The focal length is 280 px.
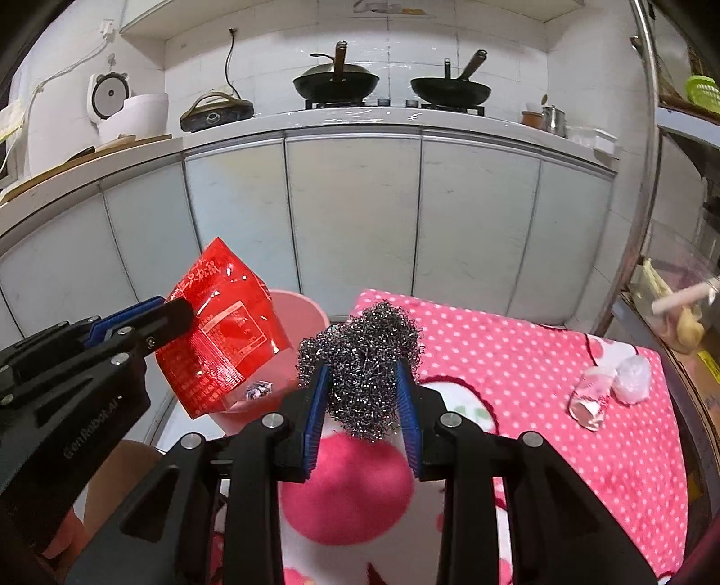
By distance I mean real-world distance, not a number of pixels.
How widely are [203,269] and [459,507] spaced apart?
0.522ft

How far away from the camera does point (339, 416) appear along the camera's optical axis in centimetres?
11.3

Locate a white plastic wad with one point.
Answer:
(635, 378)

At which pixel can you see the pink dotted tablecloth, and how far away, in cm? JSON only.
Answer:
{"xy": [518, 360], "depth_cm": 29.3}

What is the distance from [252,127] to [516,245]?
92.3cm

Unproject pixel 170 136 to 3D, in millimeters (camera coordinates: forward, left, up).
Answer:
(608, 598, 503)

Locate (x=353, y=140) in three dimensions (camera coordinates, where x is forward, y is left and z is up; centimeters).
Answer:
(69.0, 2.2, 43.5)

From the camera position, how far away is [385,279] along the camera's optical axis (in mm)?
936

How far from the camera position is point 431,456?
0.066 meters

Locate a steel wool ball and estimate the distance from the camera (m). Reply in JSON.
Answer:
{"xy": [365, 356], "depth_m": 0.117}

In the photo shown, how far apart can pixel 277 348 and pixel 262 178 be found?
783 mm

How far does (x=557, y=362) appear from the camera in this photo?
28.2 cm

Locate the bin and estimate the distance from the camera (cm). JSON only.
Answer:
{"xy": [306, 311], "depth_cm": 39.5}

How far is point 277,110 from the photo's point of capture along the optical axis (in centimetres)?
108.7

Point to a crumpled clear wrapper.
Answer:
(592,396)

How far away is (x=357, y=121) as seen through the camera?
2.131ft

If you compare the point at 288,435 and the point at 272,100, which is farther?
the point at 272,100

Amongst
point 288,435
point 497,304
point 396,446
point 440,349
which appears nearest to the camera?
point 288,435

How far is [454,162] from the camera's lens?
2.301 ft

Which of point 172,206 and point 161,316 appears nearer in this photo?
point 161,316

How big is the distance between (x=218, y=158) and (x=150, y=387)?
740mm

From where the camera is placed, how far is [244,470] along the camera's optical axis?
0.054m
